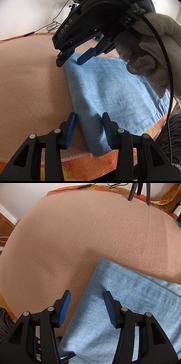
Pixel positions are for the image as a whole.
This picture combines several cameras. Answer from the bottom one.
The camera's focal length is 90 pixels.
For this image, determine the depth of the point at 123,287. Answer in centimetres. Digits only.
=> 12.8
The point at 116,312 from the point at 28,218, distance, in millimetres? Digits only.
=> 437
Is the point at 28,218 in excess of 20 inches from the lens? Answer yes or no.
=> no
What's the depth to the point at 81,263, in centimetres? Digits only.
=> 15.8
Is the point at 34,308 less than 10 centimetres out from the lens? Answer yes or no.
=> no
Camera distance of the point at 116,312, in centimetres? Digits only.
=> 7.4
